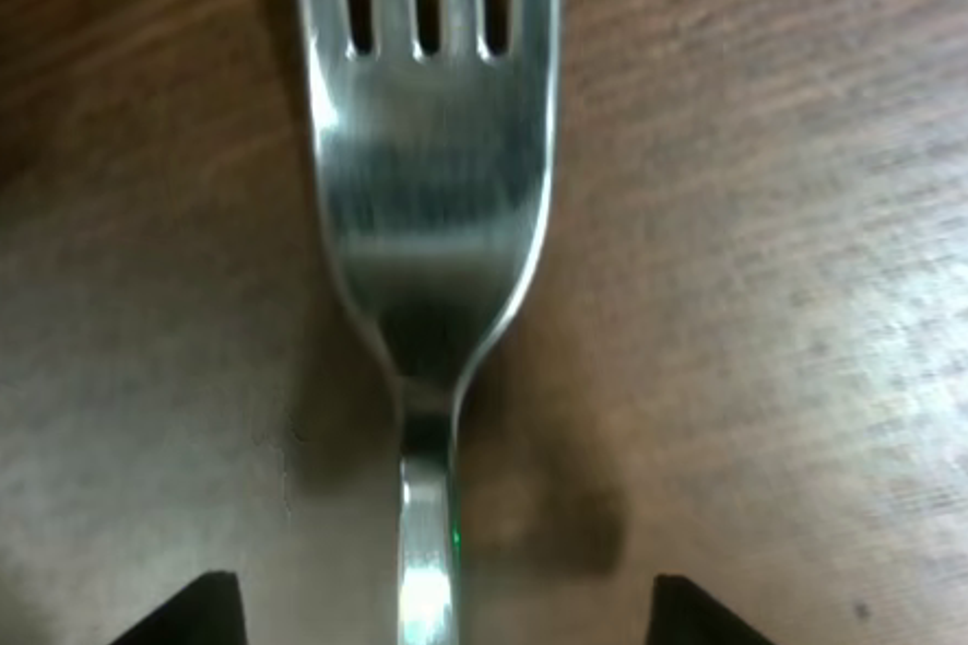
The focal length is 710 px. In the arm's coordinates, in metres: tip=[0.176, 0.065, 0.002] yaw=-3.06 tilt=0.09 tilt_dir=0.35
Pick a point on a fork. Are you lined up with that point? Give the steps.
Fork: pixel (431, 119)
Spot straight below the gripper: (441, 560)
Gap right in the picture ≈ -0.002 m
Gap up in the picture ≈ 0.061 m
Picture right, in the arm's axes = (cos(yaw), sin(yaw)) = (cos(-3.06), sin(-3.06)) = (-0.997, -0.082)
Picture up, in the arm's axes = (-sin(yaw), cos(yaw)) = (0.082, -0.997)
Move = gap right · picture right + gap up · picture up = -0.002 · (-0.997, -0.082) + 0.061 · (0.082, -0.997) = (0.007, -0.061) m
New position = tip + move = (0.176, 0.065) + (0.007, -0.061) = (0.183, 0.004) m
Distance to move = √(0.007² + (-0.061)²) = 0.061 m
Lined up (within 0.02 m)? 0.061 ≥ 0.02, so no
